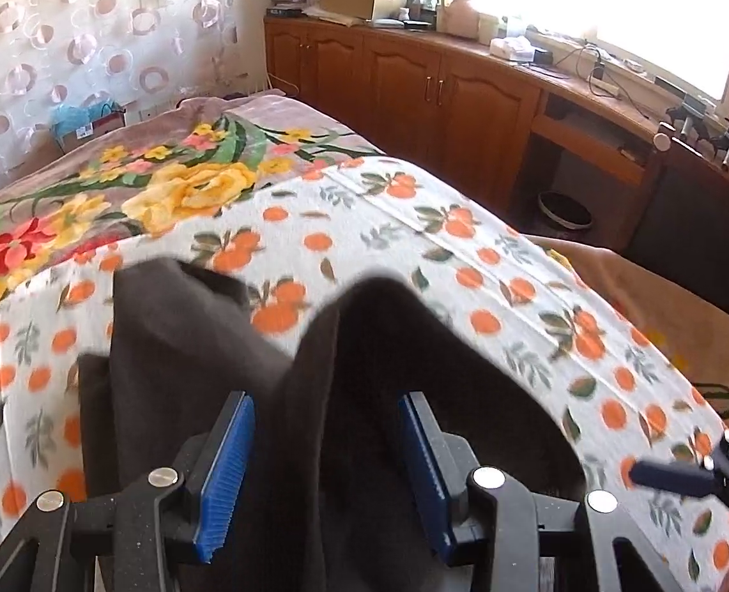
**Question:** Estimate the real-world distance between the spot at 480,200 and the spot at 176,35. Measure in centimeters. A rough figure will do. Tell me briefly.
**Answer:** As the crow flies, the spot at 480,200 to the spot at 176,35 is 152 centimeters.

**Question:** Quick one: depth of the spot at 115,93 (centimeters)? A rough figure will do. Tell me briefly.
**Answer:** The spot at 115,93 appears at a camera distance of 137 centimeters.

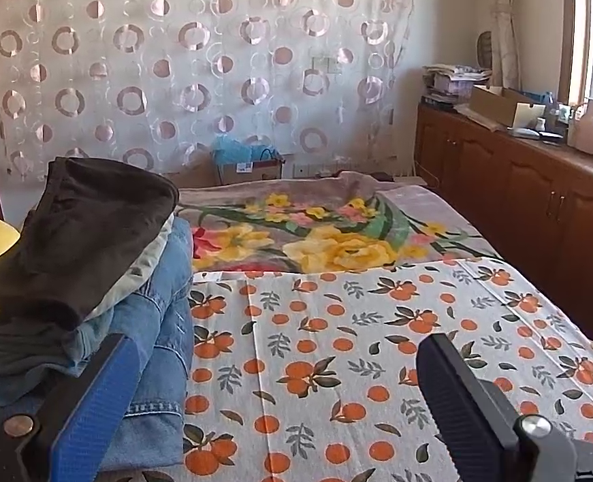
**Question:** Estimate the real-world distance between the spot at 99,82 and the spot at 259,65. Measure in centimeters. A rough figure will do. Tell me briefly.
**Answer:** As the crow flies, the spot at 99,82 to the spot at 259,65 is 79 centimeters.

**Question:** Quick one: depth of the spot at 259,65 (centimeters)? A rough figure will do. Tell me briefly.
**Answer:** The spot at 259,65 appears at a camera distance of 194 centimeters.

